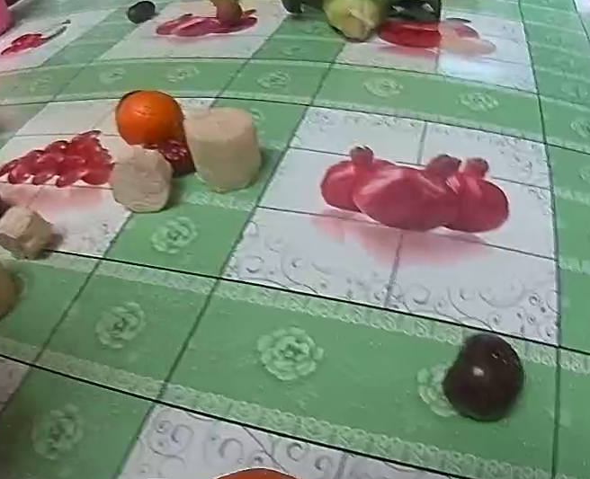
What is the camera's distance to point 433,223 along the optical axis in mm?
236

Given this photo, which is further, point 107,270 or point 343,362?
point 107,270

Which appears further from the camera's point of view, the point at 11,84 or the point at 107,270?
the point at 11,84

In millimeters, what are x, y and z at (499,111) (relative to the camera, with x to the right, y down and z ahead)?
(120, -79, 306)

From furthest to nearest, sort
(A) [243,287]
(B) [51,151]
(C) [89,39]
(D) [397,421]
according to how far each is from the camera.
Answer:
1. (C) [89,39]
2. (B) [51,151]
3. (A) [243,287]
4. (D) [397,421]

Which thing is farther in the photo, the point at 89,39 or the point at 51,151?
the point at 89,39

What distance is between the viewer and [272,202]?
253mm

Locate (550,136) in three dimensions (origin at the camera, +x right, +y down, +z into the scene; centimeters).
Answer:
(14.4, -6.4, 28.7)

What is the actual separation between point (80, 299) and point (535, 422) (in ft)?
0.597

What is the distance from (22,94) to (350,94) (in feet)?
0.827

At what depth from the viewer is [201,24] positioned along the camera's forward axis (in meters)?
0.446

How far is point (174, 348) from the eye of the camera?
196 mm

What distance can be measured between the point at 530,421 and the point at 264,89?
248 millimetres

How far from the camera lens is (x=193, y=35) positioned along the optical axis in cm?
42.5

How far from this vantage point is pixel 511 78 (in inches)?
13.33

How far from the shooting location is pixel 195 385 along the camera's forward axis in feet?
0.602

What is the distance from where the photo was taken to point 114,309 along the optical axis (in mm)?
213

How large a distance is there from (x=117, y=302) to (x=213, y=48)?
0.819 feet

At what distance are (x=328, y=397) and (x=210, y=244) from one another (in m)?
0.090

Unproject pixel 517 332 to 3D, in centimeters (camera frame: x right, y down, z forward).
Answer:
(8.2, 3.1, 19.1)

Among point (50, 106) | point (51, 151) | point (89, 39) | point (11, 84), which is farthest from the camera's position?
point (89, 39)

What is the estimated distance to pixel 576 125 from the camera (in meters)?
0.296

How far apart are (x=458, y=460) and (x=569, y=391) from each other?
0.166ft
